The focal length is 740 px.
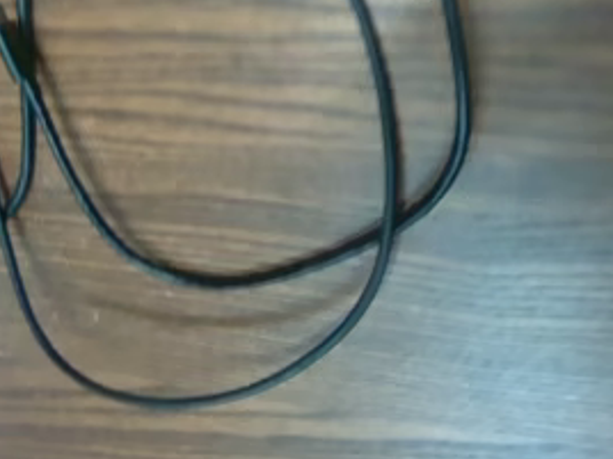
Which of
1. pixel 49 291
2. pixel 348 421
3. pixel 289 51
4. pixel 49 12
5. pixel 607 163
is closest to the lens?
pixel 607 163

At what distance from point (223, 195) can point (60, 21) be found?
88mm

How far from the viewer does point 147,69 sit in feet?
0.87

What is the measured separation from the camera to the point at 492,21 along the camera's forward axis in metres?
0.22

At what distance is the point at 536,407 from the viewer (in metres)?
0.27

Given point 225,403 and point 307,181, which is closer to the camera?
point 307,181

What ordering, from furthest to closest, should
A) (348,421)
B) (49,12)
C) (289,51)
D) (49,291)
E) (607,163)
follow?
(49,291) > (348,421) > (49,12) > (289,51) > (607,163)

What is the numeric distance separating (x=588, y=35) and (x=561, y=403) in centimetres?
13.0

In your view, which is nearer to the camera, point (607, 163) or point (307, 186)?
point (607, 163)

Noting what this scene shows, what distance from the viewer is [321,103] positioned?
0.814 ft

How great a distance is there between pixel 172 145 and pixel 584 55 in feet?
0.48

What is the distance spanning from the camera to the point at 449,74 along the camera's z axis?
0.23 m

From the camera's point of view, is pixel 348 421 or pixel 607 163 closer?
pixel 607 163

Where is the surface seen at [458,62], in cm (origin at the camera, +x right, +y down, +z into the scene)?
(4.7, -5.1, 22.4)

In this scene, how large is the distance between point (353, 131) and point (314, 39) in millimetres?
33

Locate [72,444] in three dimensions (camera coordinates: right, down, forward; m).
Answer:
(-0.114, 0.104, 0.373)

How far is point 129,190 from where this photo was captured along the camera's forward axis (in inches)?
11.54

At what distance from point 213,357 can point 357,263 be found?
8.3 cm

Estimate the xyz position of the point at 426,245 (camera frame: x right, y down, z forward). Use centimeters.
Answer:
(4.2, 0.5, 25.8)

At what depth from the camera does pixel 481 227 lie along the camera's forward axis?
0.812ft

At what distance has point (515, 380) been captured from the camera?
0.27m

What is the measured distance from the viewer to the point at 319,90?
9.70 inches

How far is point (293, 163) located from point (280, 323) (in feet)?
0.23
